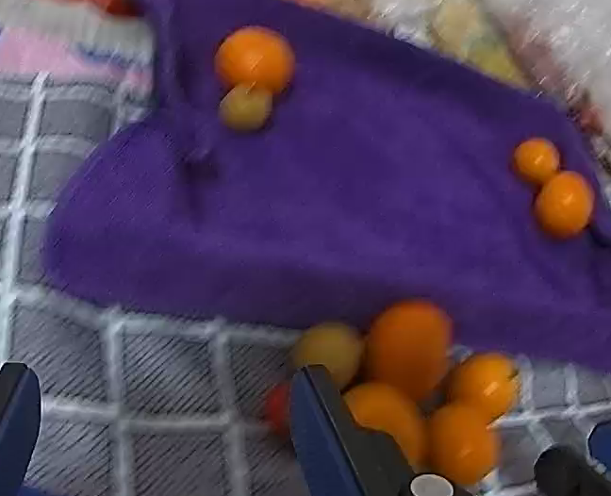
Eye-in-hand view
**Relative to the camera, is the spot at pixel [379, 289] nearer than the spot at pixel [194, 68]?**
Yes

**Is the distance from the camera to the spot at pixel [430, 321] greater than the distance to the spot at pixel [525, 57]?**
No

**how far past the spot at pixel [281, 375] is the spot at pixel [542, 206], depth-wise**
0.139 m

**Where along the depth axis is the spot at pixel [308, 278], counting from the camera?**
0.218 m

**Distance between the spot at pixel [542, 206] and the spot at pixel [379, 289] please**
0.189 m

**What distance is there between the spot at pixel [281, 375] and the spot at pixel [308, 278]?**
0.040 m

